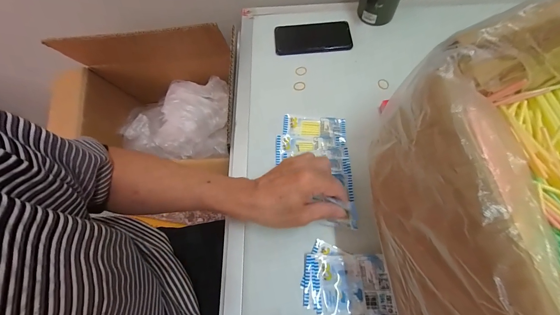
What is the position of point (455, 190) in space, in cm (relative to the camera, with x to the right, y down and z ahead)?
(11.5, 2.2, 17.3)

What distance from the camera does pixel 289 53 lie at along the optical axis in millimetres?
520

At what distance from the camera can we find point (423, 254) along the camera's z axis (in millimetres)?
207

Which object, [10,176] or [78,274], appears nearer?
[10,176]

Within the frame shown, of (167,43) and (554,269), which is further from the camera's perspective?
(167,43)

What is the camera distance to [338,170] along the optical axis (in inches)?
15.85

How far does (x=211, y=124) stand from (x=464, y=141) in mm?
601

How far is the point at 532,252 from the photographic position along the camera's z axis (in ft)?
0.464

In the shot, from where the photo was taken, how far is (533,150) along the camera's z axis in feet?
0.776

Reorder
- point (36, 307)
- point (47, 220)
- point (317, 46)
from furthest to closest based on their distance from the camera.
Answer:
point (317, 46) → point (47, 220) → point (36, 307)

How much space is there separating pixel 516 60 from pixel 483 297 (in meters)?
0.173

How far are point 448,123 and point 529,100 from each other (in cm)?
15.0

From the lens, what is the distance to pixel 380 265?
1.143ft

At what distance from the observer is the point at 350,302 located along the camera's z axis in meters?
0.342

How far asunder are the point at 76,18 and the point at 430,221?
81.9cm

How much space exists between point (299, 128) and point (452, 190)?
0.294 meters

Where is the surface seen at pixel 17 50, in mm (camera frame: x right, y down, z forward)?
(-656, -268, 657)

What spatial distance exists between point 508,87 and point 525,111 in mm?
49

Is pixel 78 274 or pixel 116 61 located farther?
pixel 116 61

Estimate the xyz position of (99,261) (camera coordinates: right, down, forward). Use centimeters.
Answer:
(-17.2, 9.9, 25.0)

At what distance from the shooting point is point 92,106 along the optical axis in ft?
2.679

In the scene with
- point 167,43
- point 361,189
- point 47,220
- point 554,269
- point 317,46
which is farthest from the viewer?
point 167,43

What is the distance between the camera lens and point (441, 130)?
186 millimetres
